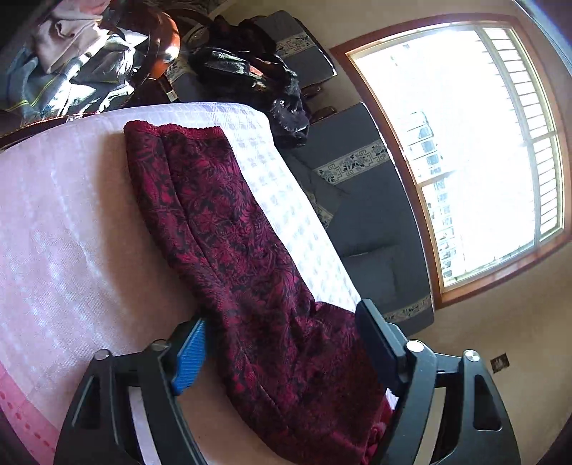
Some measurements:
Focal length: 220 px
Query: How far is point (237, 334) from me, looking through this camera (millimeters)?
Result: The depth is 105 mm.
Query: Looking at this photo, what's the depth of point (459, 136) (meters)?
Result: Point (459, 136) sits about 1.023 m away.
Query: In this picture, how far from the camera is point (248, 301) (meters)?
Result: Around 0.121 m.
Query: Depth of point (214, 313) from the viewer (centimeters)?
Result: Maybe 10.0 cm.
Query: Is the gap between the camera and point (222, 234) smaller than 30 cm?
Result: Yes
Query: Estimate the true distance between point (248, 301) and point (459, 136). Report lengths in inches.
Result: About 66.3 in apart.
